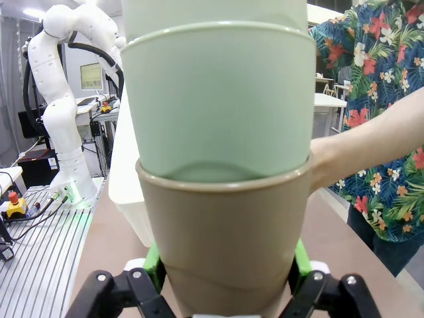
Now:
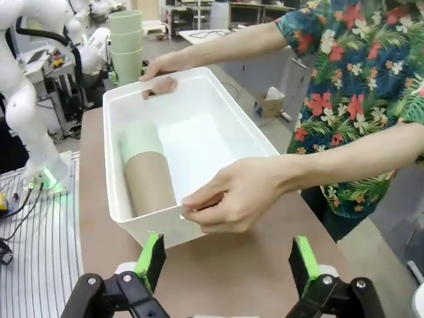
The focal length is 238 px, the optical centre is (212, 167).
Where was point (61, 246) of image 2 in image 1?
[68, 257]
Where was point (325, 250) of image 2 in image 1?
[376, 278]
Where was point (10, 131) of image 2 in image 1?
[49, 161]
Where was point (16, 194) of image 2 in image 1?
[38, 203]
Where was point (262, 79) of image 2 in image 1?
hidden
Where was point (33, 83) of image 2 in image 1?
[80, 125]
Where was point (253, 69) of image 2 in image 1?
hidden
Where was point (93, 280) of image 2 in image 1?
on the gripper
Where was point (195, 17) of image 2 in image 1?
hidden
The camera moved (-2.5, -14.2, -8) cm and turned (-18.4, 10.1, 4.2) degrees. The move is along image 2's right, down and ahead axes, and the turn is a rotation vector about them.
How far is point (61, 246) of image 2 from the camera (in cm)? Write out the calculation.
Same point in image 1: (68, 257)
Lens distortion: too large to triangulate
Estimated depth ≈ 64.2 cm
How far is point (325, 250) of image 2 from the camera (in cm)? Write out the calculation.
Same point in image 1: (376, 278)
Lens distortion: too large to triangulate
Estimated depth ≈ 52.1 cm
